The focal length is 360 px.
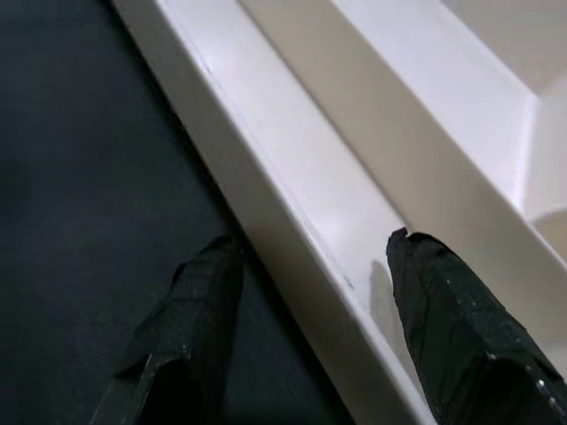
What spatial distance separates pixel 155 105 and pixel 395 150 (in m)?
0.104

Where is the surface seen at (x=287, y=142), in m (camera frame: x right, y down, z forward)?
(0.001, -0.030, 0.161)

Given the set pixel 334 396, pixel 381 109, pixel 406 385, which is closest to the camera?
pixel 406 385

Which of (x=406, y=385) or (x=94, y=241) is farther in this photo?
(x=94, y=241)

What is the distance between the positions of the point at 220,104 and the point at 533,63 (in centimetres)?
25.7

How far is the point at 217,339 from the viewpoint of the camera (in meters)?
0.073

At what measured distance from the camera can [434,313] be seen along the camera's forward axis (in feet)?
0.245

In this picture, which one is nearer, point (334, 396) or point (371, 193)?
point (334, 396)

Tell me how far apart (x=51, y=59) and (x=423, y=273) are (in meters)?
0.170

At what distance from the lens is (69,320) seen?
4.18 inches

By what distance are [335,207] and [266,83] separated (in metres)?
0.073

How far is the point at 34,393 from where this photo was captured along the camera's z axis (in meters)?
0.095

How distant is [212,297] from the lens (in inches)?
2.89

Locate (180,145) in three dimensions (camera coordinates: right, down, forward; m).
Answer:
(-0.042, -0.025, 0.143)

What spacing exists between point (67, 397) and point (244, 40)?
168mm

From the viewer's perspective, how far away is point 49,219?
0.121 m

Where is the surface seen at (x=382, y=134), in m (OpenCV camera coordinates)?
(0.041, -0.032, 0.153)

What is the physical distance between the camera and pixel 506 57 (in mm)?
260

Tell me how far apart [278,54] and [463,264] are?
149 millimetres

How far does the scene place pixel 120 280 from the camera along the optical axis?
4.48 inches

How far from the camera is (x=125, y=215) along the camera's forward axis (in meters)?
0.128

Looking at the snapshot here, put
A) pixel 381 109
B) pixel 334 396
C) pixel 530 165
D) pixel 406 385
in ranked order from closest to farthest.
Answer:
pixel 406 385, pixel 334 396, pixel 381 109, pixel 530 165
